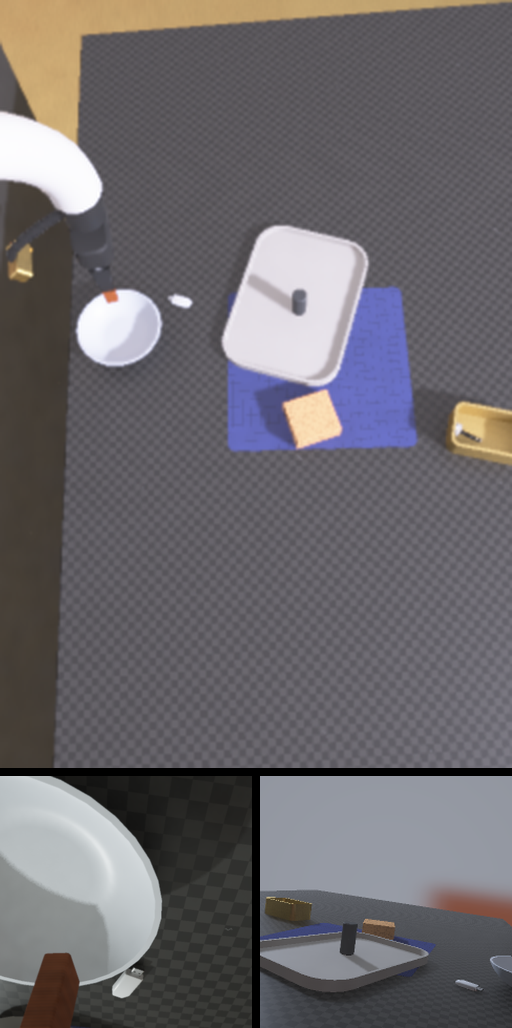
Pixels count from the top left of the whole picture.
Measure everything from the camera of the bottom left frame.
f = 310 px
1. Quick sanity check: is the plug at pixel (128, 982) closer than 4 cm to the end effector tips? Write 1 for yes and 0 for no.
0
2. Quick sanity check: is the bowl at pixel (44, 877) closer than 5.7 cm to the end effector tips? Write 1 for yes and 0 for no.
0
